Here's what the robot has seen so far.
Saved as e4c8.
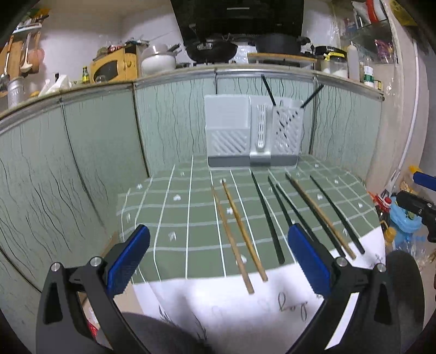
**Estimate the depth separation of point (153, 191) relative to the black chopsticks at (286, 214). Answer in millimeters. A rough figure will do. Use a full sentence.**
Point (153, 191) is more remote from the camera than the black chopsticks at (286, 214) by 73 mm.

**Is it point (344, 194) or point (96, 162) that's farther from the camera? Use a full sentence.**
Of point (344, 194) and point (96, 162), the one with the larger depth is point (96, 162).

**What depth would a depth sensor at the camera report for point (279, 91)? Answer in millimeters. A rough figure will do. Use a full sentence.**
Measured from the camera, point (279, 91) is 615 mm away.

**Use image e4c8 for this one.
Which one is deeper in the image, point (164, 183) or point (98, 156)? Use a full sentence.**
Of point (98, 156) and point (164, 183), the one farther from the camera is point (98, 156).

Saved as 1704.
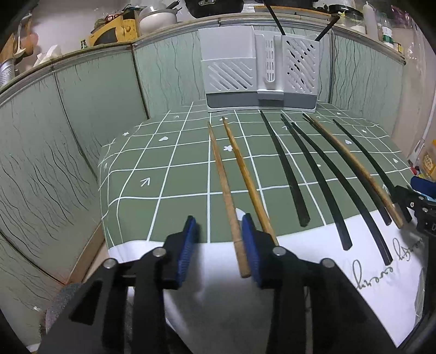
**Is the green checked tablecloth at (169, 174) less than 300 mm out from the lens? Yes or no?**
yes

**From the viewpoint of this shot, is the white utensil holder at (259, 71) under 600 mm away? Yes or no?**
yes

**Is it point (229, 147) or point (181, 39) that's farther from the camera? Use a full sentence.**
Between point (229, 147) and point (181, 39), the one lying at greater depth is point (181, 39).

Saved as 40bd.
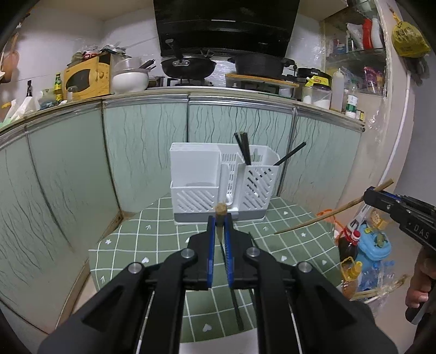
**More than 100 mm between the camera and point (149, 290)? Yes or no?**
no

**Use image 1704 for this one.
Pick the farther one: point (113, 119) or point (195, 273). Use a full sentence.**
Of point (113, 119) and point (195, 273), the camera is farther from point (113, 119).

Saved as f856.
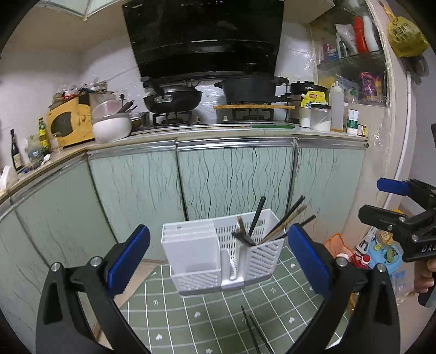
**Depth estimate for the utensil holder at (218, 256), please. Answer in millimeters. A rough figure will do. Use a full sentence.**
The estimated depth of the utensil holder at (218, 256) from the camera is 295 mm.

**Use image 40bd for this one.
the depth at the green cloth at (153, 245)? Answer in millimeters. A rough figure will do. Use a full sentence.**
The green cloth at (153, 245) sits 328 mm from the camera.

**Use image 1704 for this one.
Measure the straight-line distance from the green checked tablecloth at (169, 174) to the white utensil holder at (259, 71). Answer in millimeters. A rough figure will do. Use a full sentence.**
The estimated distance from the white utensil holder at (259, 71) to the green checked tablecloth at (169, 174) is 253 mm.

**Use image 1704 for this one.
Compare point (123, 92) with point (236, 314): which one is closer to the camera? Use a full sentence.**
In the depth comparison of point (123, 92) and point (236, 314), the closer one is point (236, 314).

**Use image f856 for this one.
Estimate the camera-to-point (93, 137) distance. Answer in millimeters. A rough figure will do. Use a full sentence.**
Point (93, 137) has a depth from the camera of 738 mm.

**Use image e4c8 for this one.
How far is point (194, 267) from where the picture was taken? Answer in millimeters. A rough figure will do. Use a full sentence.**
The camera is separated from point (194, 267) by 194 mm.

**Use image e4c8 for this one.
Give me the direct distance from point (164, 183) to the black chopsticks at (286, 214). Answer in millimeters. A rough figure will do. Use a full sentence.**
Taking depth into account, point (164, 183) and the black chopsticks at (286, 214) are 266 mm apart.

